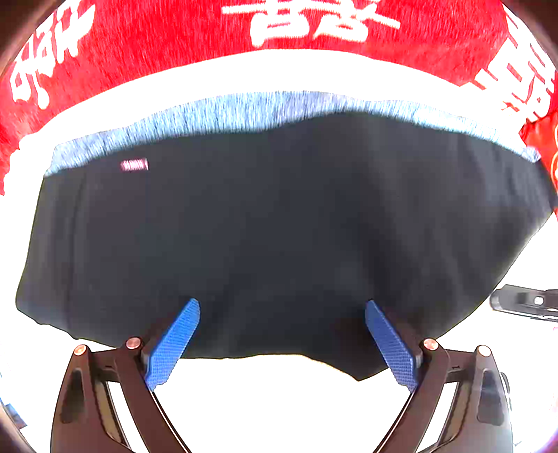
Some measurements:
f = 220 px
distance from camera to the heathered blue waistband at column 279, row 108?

~13.2cm

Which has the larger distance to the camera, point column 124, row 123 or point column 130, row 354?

point column 124, row 123

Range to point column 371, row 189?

~12.7cm

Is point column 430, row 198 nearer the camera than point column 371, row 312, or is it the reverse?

point column 371, row 312

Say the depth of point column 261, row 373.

~11.3cm

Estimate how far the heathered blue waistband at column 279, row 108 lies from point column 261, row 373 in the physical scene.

~17.5cm

